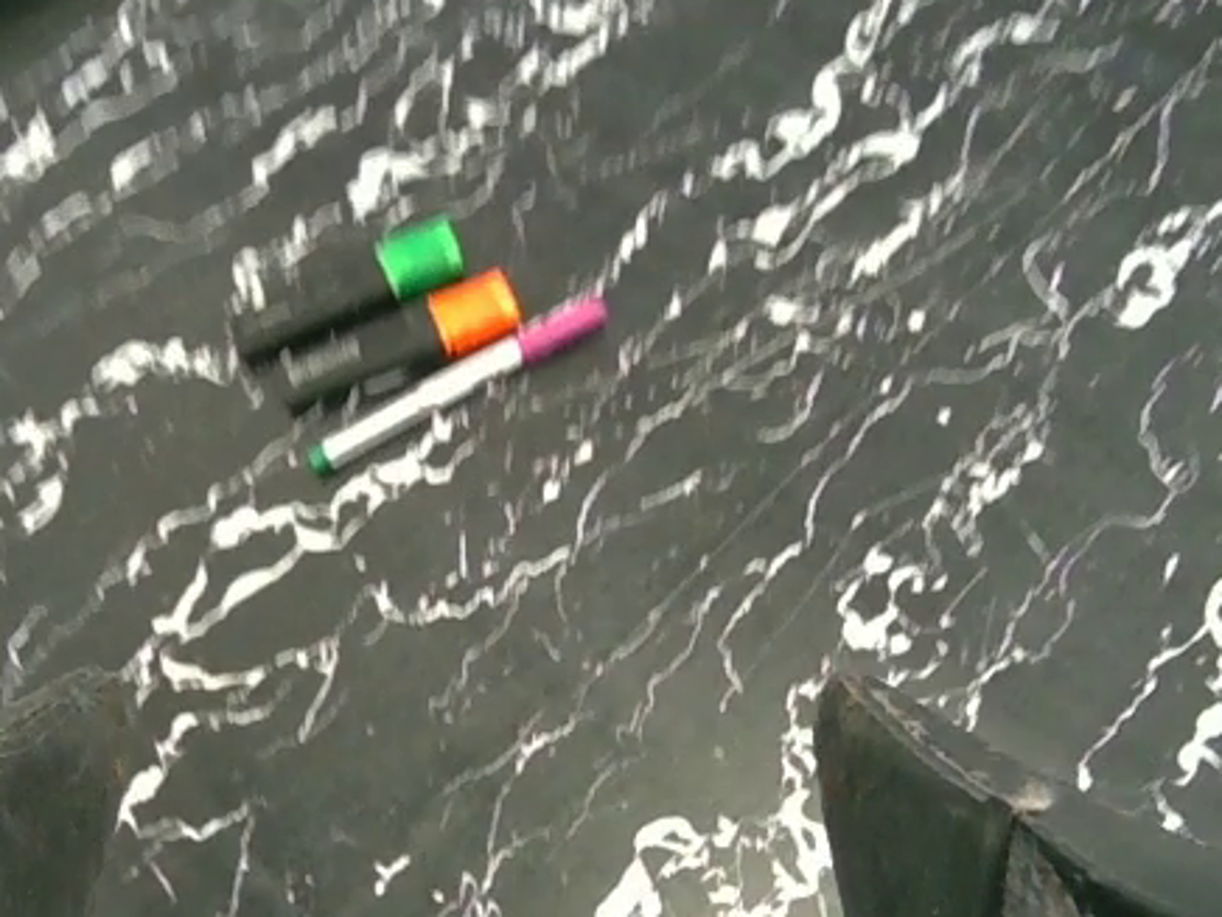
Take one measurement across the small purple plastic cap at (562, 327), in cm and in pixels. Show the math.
True size: about 4.0 cm
Endpoints: (521, 350), (602, 306)
Size in the image = sqrt((602 - 521)^2 + (350 - 306)^2) = 92 px
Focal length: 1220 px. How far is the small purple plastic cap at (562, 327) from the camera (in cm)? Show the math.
Depth = focal length * true size / size in the image = 1220 * 4.0 / 92 = 53.0 cm
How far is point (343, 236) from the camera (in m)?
0.569
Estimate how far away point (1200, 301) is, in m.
0.506
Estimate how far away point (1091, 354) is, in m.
0.499
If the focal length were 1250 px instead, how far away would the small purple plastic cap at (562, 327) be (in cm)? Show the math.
Depth = focal length * true size / size in the image = 1250 * 4.0 / 92 = 54.3 cm
